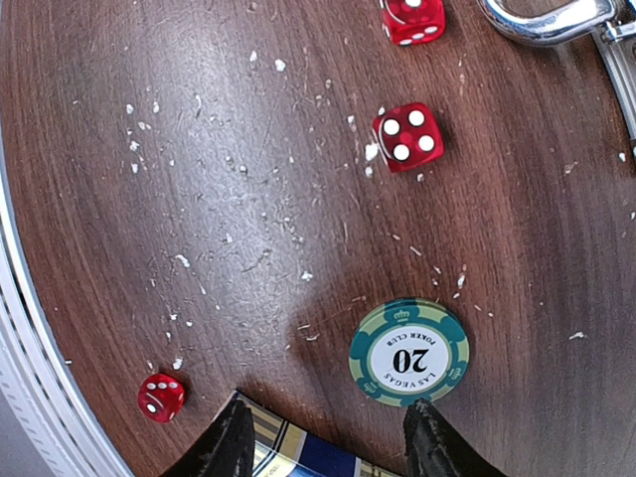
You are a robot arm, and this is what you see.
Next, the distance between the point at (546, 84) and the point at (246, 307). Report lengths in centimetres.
12.6 cm
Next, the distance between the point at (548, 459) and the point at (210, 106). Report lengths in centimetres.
20.6 cm
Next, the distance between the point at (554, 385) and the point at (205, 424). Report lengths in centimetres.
15.0 cm
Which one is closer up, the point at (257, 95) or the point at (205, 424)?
The point at (257, 95)
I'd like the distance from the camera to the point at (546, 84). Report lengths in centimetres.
8.4 cm
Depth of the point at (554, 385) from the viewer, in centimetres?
10.2 cm
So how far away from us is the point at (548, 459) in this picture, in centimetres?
10.9 cm
